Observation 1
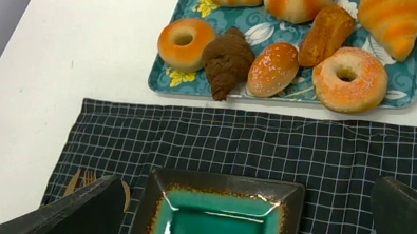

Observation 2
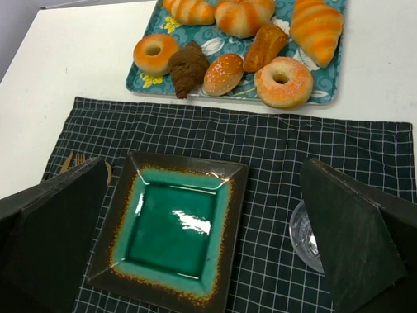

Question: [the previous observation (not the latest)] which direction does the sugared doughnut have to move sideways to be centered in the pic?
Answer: Left.

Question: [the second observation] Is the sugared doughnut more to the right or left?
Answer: Right.

